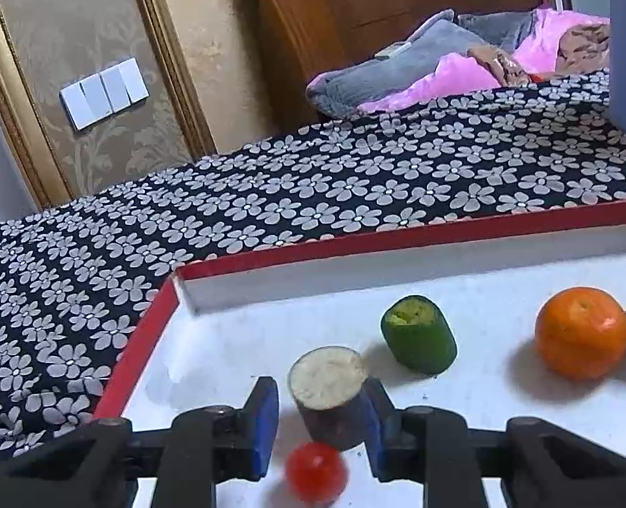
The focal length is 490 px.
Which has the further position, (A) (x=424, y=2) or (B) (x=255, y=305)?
(A) (x=424, y=2)

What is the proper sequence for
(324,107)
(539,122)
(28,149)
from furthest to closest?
1. (324,107)
2. (28,149)
3. (539,122)

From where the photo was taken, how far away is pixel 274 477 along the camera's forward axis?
0.20 meters

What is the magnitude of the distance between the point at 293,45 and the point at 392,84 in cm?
24.6

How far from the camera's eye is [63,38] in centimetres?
77.3

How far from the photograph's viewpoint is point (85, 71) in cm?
82.3

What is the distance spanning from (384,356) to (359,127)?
1.159ft

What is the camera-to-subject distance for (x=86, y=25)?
800 mm

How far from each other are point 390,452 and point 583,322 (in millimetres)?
133

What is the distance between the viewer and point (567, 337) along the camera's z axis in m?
0.18

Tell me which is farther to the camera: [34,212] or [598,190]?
[34,212]

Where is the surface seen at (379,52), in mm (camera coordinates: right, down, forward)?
(179, -555, 1246)

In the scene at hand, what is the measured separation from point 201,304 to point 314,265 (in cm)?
7.6

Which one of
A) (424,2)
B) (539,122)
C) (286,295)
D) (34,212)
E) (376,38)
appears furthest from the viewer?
(424,2)

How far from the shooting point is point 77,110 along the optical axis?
0.82 meters

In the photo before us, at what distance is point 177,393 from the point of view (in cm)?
24.9

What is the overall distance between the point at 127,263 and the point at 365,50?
3.368 ft

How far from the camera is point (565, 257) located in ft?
0.84

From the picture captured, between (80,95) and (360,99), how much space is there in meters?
0.59

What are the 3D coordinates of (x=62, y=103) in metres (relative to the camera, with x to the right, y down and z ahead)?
(-0.478, -0.291, 0.806)

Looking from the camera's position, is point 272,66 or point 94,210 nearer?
point 94,210

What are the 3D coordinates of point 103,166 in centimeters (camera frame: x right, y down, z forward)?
(-41.7, -17.6, 89.5)

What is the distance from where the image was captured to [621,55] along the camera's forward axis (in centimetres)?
36.5
